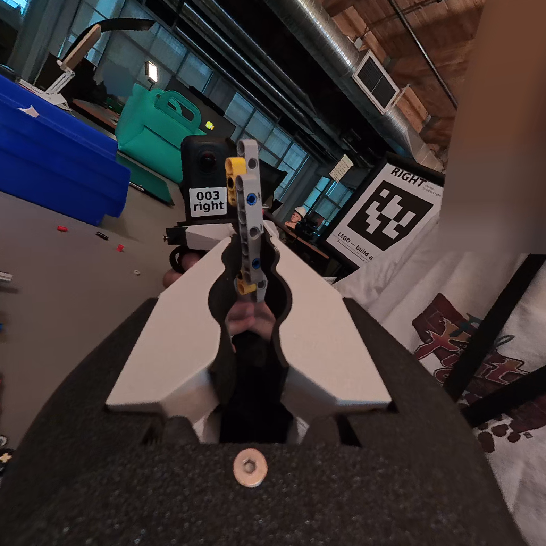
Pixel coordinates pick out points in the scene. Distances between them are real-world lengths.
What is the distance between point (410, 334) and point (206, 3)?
19.705 ft

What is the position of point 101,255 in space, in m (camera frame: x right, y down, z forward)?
(-0.218, -0.021, 0.340)

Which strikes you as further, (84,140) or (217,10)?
(217,10)

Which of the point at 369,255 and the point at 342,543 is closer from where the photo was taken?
the point at 342,543

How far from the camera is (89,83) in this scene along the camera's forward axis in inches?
123.92

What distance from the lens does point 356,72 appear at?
3354mm

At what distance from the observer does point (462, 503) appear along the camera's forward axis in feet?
0.168

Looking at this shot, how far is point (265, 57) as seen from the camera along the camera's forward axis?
195.44 inches

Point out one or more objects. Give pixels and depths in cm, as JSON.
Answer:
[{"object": "bench", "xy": [41, 264], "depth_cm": 25.9}, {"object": "grey Technic beam assembly", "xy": [250, 224], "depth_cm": 13.5}, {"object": "teal bag", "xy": [155, 134], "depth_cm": 112.6}, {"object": "yellow beam", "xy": [233, 172], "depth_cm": 12.9}]

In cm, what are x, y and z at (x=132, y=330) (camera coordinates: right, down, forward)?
(-4.2, 1.7, 8.0)

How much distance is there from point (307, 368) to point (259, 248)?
3.08 inches

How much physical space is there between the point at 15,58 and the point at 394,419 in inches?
287.15

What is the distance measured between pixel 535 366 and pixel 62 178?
1.757ft

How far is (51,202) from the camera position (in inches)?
13.94

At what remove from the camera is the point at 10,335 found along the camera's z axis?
0.595 feet

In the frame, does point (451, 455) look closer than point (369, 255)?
Yes

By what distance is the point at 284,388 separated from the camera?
0.072m

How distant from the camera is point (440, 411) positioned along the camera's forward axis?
0.066 meters
